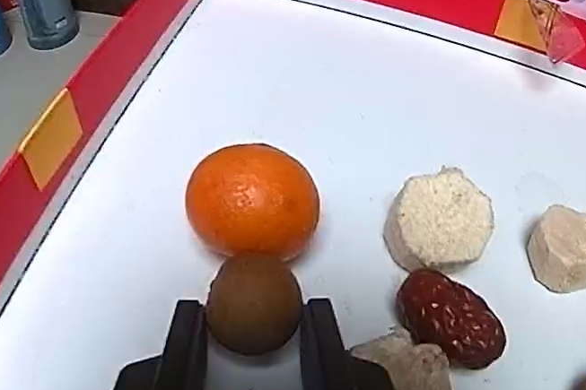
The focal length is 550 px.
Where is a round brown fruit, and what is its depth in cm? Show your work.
Position in the image: (252, 311)
Endpoints: (254, 254), (254, 355)
Span in pixels = 355 - 254 = 101 px
Physical span ≈ 2.2 cm
Depth = focal length × physical span / span in pixels = 550 × 2.2 / 101 = 12.0 cm
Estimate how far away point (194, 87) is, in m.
0.183
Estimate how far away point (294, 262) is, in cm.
14.2
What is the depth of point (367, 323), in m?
0.131
